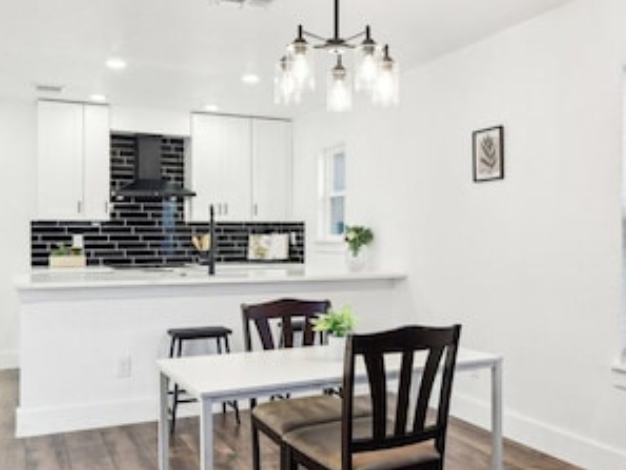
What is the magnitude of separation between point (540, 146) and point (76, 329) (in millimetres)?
2942

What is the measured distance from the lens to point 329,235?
6648 mm

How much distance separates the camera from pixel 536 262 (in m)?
3.80

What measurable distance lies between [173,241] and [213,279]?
241 centimetres

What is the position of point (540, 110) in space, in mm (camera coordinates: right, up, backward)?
(1255, 683, -3773)

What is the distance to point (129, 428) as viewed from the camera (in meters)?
4.36

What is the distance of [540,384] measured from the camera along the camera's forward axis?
3759 millimetres

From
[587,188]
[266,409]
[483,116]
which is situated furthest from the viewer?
[483,116]

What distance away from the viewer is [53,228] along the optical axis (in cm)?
661

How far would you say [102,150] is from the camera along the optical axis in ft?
21.2

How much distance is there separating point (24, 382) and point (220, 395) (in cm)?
253

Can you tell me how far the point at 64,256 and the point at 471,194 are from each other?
12.9 ft

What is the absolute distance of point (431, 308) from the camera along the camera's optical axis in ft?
15.6

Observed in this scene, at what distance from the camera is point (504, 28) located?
13.1ft

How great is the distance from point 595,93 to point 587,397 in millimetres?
1530

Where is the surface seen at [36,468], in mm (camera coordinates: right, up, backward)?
(-1399, -1194, -3652)

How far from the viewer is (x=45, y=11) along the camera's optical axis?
382cm

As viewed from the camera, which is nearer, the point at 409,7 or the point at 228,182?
the point at 409,7

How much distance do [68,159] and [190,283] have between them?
8.12 ft

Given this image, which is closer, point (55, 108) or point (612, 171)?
point (612, 171)

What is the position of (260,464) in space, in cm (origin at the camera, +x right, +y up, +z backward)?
(-24, -109, -333)

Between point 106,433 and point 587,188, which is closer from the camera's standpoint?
point 587,188

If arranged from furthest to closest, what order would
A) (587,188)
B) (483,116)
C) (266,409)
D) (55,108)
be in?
1. (55,108)
2. (483,116)
3. (587,188)
4. (266,409)
